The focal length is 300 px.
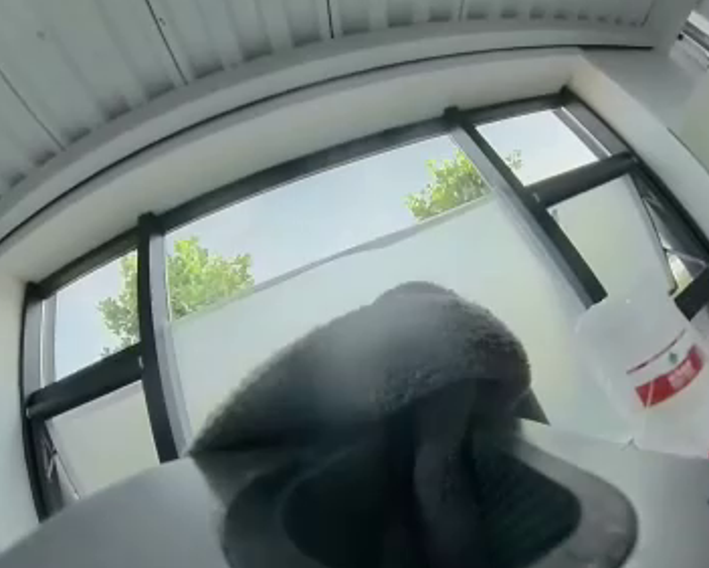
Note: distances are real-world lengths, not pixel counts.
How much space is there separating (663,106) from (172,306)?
2852 millimetres

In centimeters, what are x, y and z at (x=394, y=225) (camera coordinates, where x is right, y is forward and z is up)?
(17.9, 135.5, 26.7)

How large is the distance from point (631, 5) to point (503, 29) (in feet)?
4.717

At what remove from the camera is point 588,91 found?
1.317m

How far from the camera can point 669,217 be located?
109.3 cm

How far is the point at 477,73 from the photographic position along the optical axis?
4.201ft

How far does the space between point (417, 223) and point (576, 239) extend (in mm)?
796

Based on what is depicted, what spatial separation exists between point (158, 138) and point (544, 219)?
1772 mm

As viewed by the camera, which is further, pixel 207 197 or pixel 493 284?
pixel 207 197

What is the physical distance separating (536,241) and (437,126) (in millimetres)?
845

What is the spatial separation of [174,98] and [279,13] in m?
0.605

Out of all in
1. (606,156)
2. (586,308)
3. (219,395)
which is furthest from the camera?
(606,156)

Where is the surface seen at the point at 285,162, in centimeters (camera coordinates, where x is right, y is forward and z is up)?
(-36.6, 149.9, 61.1)

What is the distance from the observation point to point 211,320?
128.5 centimetres

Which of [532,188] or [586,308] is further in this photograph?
[532,188]

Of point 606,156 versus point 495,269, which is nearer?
point 495,269

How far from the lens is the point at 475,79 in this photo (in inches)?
51.80

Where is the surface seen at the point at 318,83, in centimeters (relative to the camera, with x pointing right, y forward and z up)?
(-20.2, 126.1, 92.0)

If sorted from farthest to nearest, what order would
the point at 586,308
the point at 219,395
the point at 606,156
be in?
the point at 606,156
the point at 219,395
the point at 586,308

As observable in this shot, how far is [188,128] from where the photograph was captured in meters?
1.255

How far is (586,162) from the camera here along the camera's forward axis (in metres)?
1.378

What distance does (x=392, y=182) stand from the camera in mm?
1449

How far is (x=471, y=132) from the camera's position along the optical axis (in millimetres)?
1364
